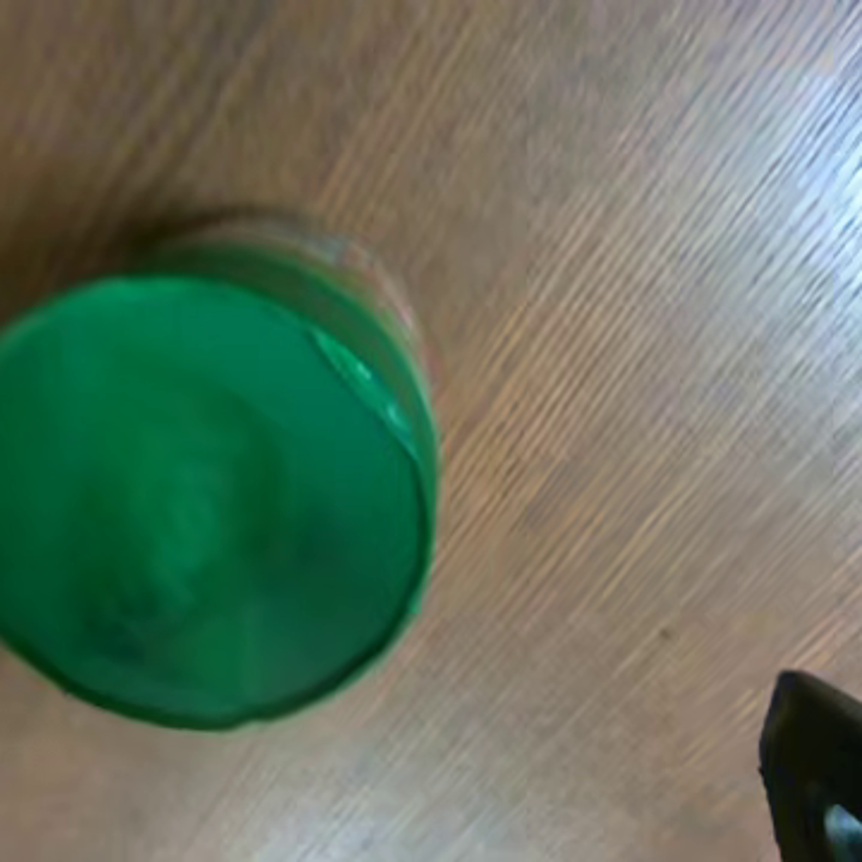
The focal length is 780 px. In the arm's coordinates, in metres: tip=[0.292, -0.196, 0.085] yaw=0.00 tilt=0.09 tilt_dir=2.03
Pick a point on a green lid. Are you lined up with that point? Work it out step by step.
Green lid: at (185, 470)
Going straight down, the gripper lands at: (369, 651)
Error right in the image ≈ -0.023 m
Error up in the image ≈ 0.026 m
Image right, in the arm's axes = (cos(yaw), sin(yaw)) = (cos(0.00), sin(0.00)) = (1.000, 0.000)
Image up, in the arm's axes = (-sin(yaw), cos(yaw)) = (0.000, 1.000)
Move = error right × image right + error up × image up = -0.023 × (1.000, 0.000) + 0.026 × (0.000, 1.000) = (-0.023, 0.026) m
Target = tip + move = (0.292, -0.196) + (-0.023, 0.026) = (0.269, -0.170) m
Distance to move = √((-0.023)² + 0.026²) = 0.035 m
Lined up (within 0.02 m)? 0.035 ≥ 0.02, so no
